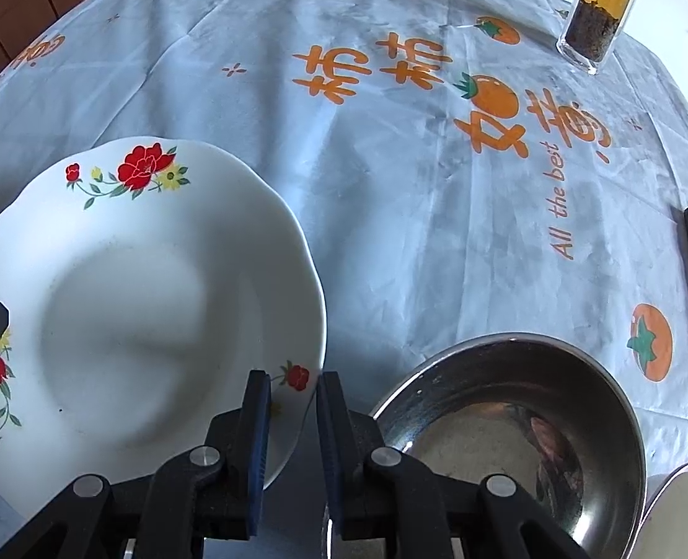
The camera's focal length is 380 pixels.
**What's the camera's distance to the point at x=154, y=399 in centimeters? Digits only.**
13.9

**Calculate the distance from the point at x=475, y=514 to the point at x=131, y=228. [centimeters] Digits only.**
17.2

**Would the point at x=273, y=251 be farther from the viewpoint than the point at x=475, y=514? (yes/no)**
Yes

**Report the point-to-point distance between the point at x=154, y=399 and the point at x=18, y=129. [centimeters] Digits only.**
30.7

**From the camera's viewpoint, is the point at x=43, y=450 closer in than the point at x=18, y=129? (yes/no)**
Yes

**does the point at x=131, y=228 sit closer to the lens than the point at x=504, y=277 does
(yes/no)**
Yes

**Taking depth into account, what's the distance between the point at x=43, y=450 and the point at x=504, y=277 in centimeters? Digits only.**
24.8

